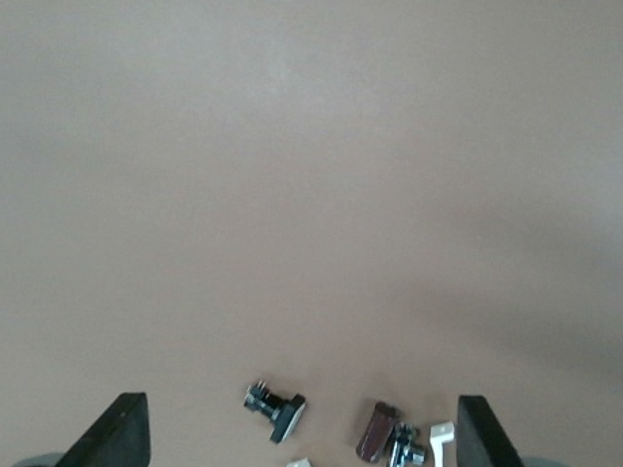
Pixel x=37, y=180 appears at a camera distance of 62.1 cm.
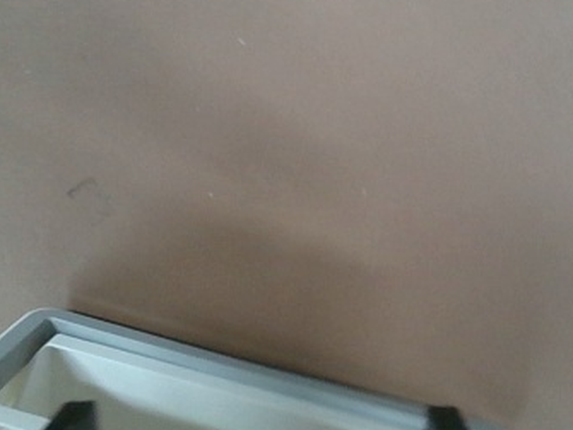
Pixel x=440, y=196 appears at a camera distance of 32.6 cm.
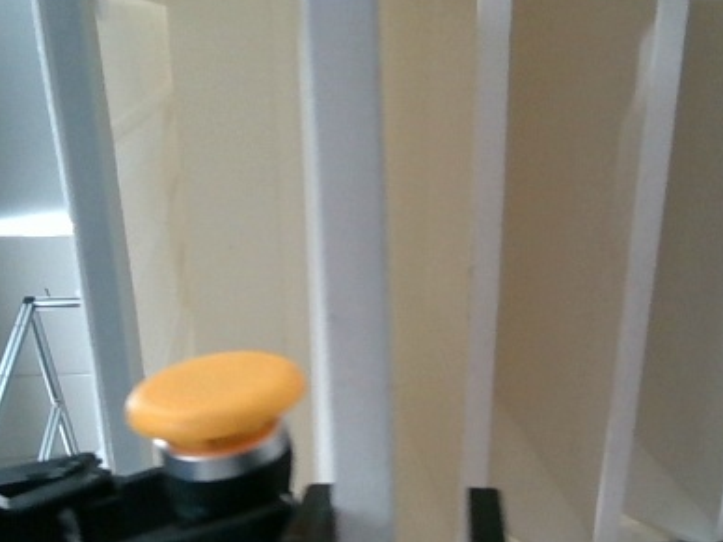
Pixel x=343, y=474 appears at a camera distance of 15.4 cm.
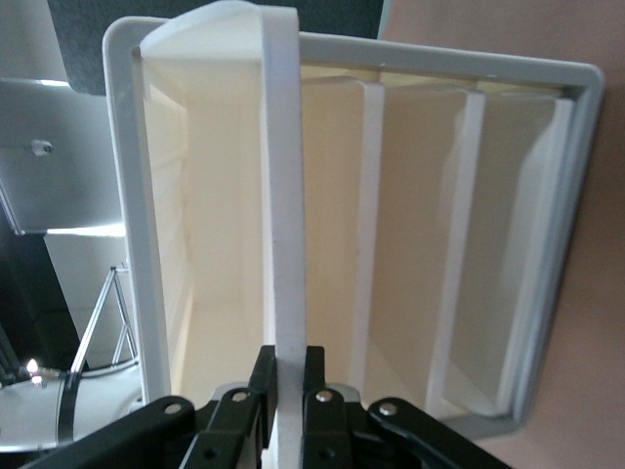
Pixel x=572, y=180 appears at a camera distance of 25.5 cm.
